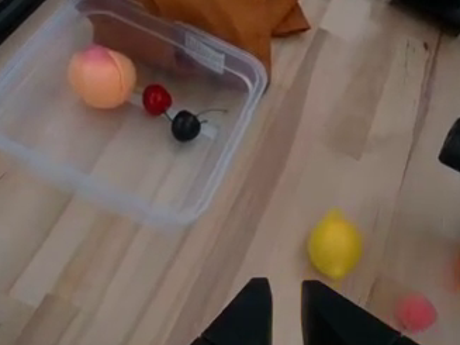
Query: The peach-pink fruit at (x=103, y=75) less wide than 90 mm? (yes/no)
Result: yes
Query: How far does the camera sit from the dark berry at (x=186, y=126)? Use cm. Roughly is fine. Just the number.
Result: 39
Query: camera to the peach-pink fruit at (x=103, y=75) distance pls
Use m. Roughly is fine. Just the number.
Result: 0.36
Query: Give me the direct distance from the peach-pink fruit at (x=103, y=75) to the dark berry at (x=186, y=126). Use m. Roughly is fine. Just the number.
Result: 0.08
